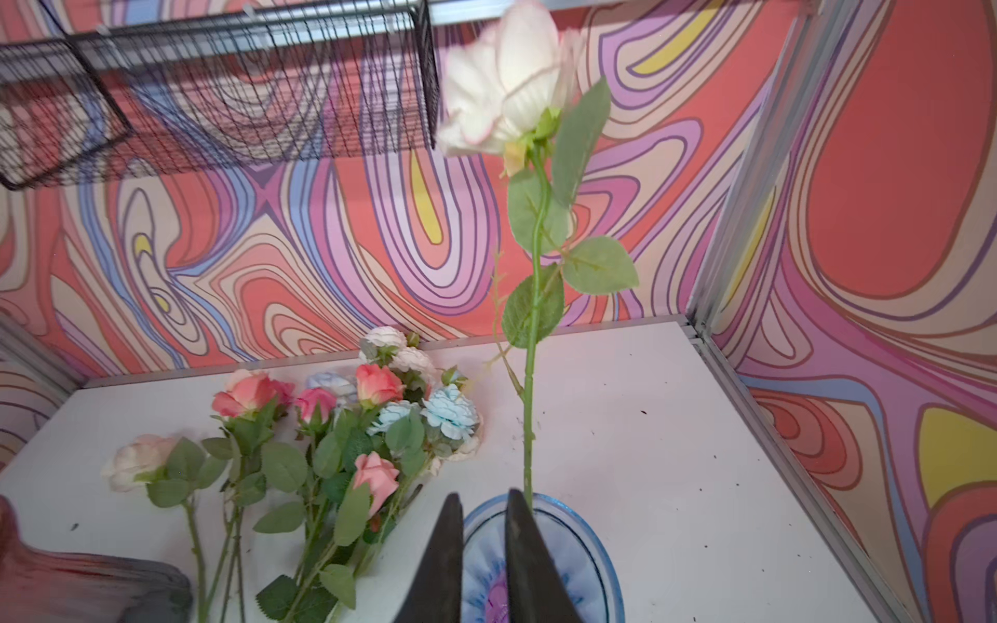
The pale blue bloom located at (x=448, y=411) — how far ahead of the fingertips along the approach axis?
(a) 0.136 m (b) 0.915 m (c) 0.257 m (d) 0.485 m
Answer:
(c)
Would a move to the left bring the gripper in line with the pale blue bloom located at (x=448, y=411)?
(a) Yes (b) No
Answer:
(a)
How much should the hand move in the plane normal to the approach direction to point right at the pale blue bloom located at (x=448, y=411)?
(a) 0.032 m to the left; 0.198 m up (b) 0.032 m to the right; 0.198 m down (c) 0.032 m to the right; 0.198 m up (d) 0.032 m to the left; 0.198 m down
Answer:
(d)
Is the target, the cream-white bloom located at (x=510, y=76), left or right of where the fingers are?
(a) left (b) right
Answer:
(b)
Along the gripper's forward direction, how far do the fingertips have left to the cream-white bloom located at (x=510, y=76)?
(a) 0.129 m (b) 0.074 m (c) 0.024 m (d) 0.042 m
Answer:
(a)
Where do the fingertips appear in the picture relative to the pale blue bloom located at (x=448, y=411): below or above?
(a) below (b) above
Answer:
(a)
